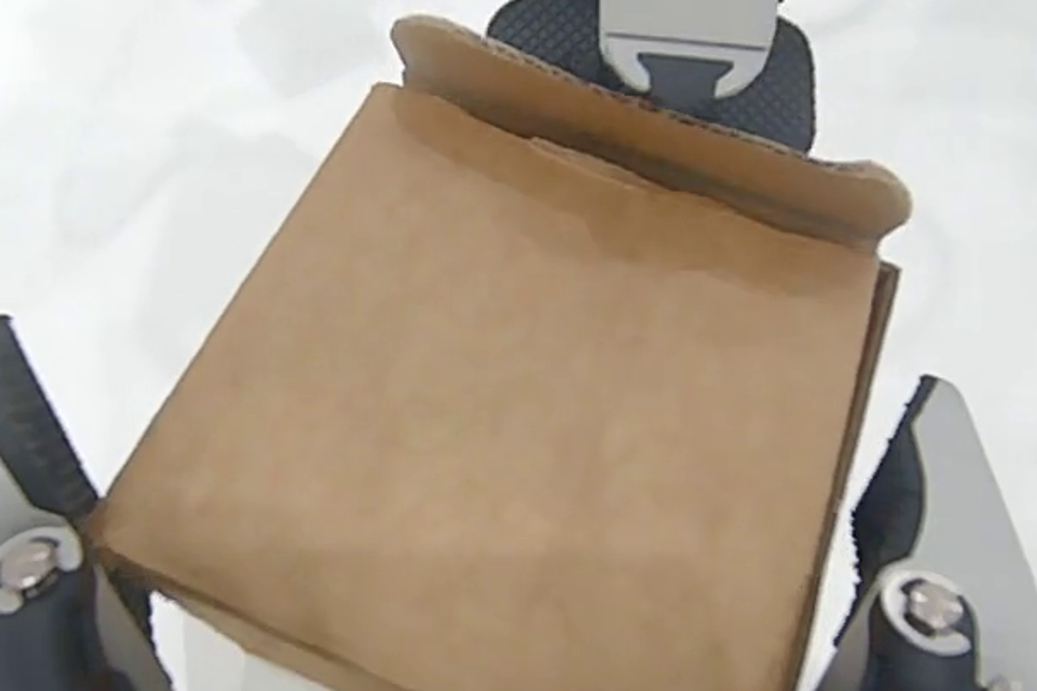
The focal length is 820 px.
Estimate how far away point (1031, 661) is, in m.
0.082
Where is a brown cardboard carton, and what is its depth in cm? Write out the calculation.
Position in the image: (509, 443)
Edge pixels: (253, 271), (828, 529)
Apparent span = sqrt((828 - 253)^2 + (529 - 271)^2) = 630 px
Actual span: about 7.9 cm
Distance = focal length * actual span / apparent span = 820 * 7.9 / 630 = 10.3 cm
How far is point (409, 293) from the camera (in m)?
0.109
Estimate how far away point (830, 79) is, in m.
0.245
